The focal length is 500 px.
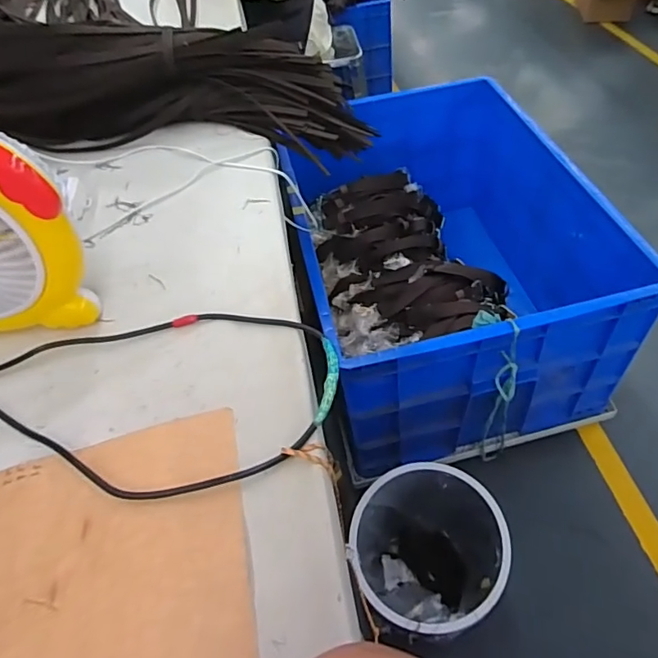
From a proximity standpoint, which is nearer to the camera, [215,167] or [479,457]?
[215,167]

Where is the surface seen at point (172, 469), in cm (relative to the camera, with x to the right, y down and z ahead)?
(-14.0, 12.7, 48.5)

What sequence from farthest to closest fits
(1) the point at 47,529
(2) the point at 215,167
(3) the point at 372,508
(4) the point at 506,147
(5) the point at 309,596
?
(4) the point at 506,147 → (3) the point at 372,508 → (2) the point at 215,167 → (1) the point at 47,529 → (5) the point at 309,596

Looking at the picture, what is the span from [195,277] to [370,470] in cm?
66.8

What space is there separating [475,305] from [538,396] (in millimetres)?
224

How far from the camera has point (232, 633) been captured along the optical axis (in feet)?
1.29

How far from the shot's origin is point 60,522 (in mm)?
468

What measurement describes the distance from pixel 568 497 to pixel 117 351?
1026 millimetres

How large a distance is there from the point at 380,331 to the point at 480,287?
24.6cm

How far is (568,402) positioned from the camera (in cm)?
106.0

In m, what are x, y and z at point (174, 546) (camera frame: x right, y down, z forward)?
(-0.125, 0.179, 0.444)

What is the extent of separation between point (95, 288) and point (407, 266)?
2.388 ft

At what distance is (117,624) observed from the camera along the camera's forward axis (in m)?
0.41

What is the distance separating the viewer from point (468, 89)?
1.27m

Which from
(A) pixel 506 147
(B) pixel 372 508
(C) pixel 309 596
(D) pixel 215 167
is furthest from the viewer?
(A) pixel 506 147

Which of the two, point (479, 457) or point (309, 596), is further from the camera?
point (479, 457)

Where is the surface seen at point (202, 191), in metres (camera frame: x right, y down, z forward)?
(-0.180, -0.202, 0.742)

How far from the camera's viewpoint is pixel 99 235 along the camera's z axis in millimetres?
708

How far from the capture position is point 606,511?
43.44 inches

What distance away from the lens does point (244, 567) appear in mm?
421

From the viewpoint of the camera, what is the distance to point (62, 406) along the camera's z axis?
0.55 meters

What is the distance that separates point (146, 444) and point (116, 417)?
48 mm

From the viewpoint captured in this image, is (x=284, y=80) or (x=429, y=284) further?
(x=429, y=284)
